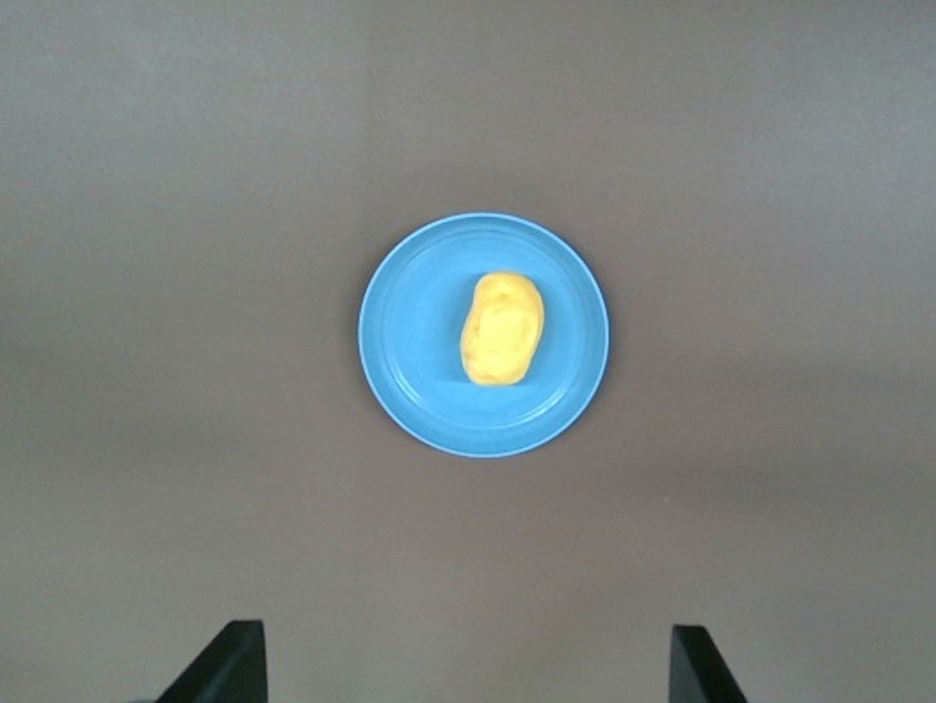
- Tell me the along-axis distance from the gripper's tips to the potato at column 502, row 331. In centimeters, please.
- About 35.6 cm, forward only.
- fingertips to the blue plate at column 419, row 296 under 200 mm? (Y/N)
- N
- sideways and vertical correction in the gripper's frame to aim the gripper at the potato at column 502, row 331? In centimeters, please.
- Move the gripper 0.1 cm to the right and 6.1 cm up.
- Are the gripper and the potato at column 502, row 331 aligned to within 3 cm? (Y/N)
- N
